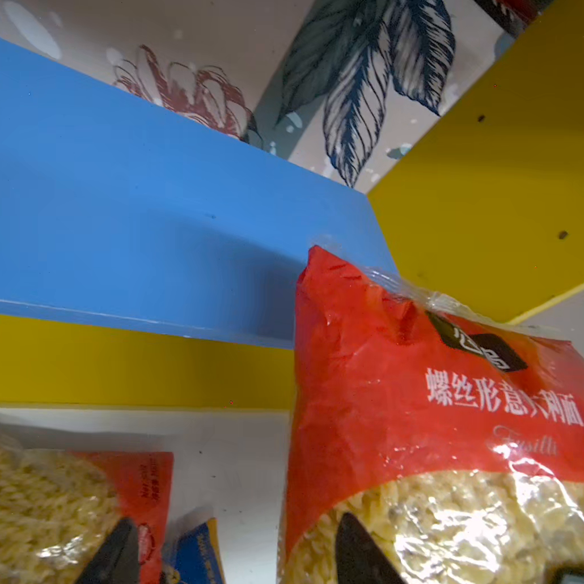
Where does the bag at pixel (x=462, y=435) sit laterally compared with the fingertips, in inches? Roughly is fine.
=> Right: 3 in.
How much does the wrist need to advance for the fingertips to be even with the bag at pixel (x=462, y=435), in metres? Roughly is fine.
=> 0.05 m.
